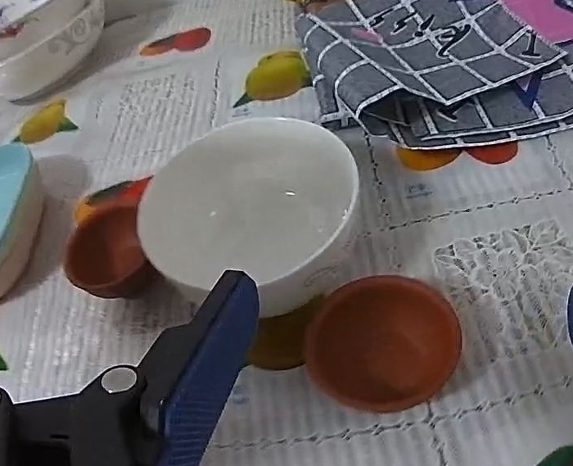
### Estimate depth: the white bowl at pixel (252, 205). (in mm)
approximately 316mm

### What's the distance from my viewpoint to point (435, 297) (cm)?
approximately 23.6cm

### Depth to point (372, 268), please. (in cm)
approximately 28.9cm

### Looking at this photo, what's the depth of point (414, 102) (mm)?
approximately 331mm

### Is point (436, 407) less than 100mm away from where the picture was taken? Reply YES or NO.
NO

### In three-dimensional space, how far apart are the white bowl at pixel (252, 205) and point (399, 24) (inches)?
approximately 7.8in

